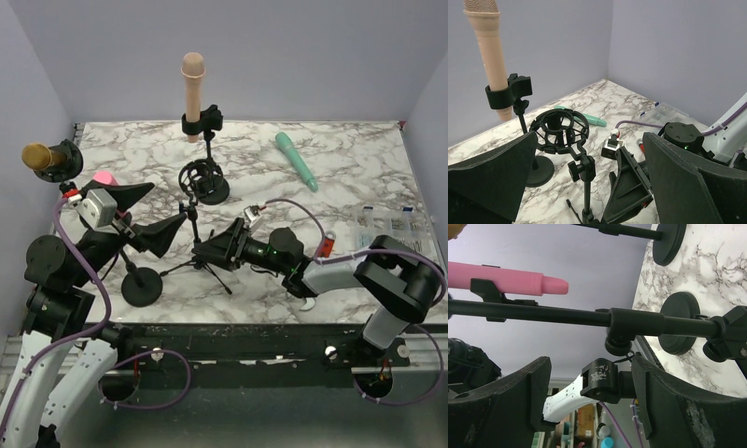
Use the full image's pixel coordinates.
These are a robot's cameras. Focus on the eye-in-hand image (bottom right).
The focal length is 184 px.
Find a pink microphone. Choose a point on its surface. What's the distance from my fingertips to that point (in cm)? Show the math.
Where the fingertips would meet: pixel (591, 361), depth: about 14.9 cm
Pink microphone: pixel (518, 279), depth: about 24.1 cm
Ahead = object depth - fingertip depth = 24.1 - 14.9 = 9.2 cm
Right of the fingertips: about -10.0 cm
Down from the fingertips: about -9.5 cm
Distance = sqrt(ahead^2 + right^2 + down^2) = sqrt(9.2^2 + (-10.0)^2 + (-9.5)^2) = 16.6 cm
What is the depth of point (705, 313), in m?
0.257
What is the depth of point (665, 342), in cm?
33.0
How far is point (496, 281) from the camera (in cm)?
23.6
